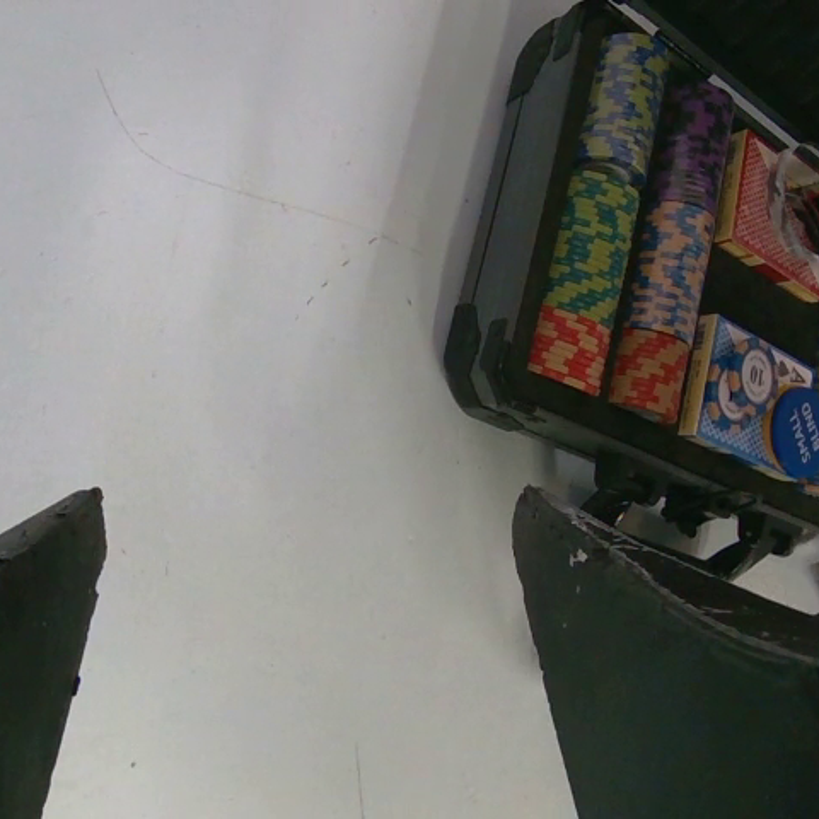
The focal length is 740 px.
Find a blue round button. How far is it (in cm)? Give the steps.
Location: (799, 422)
Edges: (798, 388), (798, 478)
Size in the image = 478 - 388 = 90 px
True size ≈ 4.8 cm
Distance = focal length × true size / size in the image = 740 × 4.8 / 90 = 39.5 cm
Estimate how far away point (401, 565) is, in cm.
35.4
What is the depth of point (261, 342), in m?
0.323
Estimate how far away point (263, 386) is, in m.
0.322
